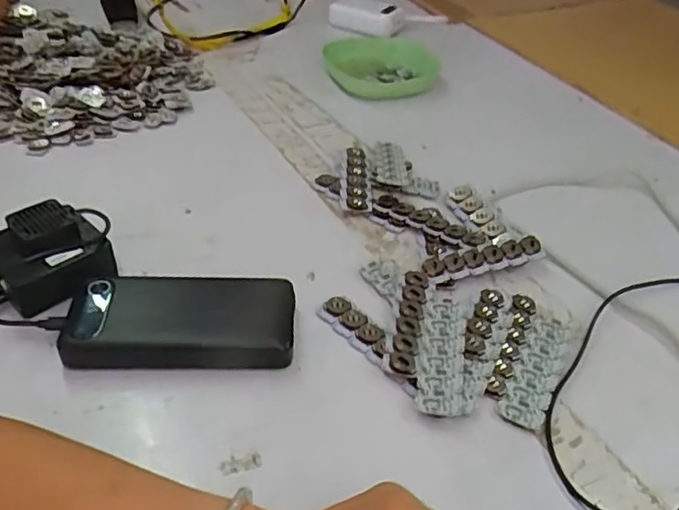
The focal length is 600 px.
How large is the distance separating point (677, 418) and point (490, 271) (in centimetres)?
17.2

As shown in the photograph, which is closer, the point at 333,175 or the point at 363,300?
the point at 363,300

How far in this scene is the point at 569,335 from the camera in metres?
0.469

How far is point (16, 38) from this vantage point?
0.763 meters

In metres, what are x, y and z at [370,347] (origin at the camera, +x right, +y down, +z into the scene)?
(0.023, 0.068, 0.444)

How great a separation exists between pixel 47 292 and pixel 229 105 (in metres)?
0.371

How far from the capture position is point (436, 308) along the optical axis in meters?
0.465

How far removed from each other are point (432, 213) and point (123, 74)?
40.5 cm

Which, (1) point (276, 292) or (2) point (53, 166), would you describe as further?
(2) point (53, 166)

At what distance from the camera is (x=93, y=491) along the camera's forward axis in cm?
25.3

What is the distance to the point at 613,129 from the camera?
0.756 metres

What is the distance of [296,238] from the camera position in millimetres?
530

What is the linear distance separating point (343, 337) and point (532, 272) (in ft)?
0.599

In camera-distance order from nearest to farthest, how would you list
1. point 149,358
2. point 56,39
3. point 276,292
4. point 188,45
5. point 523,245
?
point 149,358 → point 276,292 → point 523,245 → point 56,39 → point 188,45

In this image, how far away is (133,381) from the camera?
41.2 cm

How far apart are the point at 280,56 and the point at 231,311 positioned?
0.524m

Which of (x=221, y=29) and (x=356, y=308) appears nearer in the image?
(x=356, y=308)

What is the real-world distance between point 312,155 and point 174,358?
0.306 meters

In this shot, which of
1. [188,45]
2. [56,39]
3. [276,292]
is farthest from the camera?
[188,45]

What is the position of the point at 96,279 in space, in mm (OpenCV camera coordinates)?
(-180, 18, 448)

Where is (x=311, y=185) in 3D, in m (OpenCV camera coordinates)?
(-0.028, -0.069, 0.599)

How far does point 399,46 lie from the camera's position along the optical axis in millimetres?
855

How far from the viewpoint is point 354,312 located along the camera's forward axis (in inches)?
18.22
